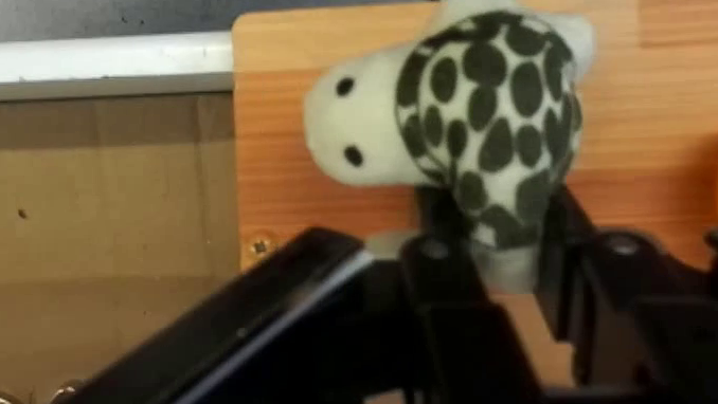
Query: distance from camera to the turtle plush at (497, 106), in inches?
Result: 5.4
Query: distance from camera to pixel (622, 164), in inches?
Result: 8.1
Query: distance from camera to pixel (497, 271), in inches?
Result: 4.8
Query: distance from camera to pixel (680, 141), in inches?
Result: 8.0
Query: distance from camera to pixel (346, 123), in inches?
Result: 6.2
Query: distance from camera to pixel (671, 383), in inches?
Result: 3.5
